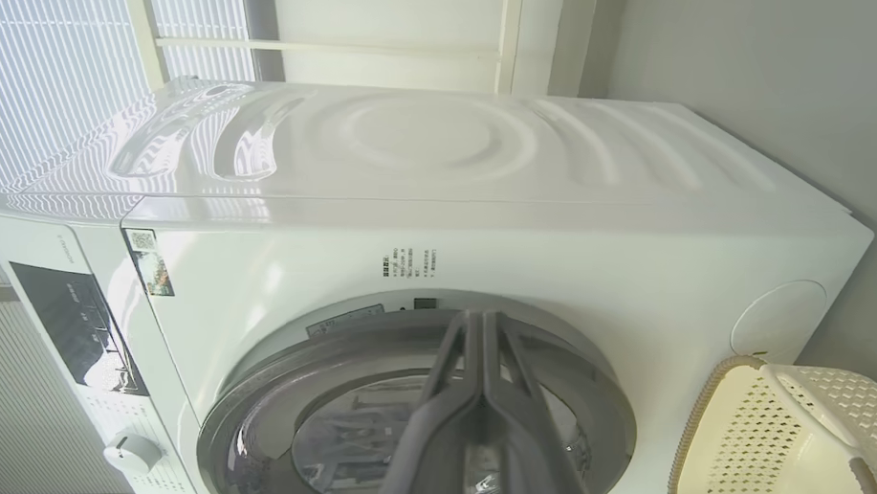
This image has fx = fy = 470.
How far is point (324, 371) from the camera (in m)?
0.435
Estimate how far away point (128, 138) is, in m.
0.515
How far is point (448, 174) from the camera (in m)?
0.502
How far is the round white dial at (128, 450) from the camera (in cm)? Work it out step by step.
Actual size ≈ 5.4 cm
Edge pixels: (114, 438), (150, 469)
Size in pixels = sqrt((150 - 114)^2 + (469 - 438)^2) = 48 px
Depth = focal length * actual size / size in pixels = 470 * 5.4 / 48 = 52.9 cm
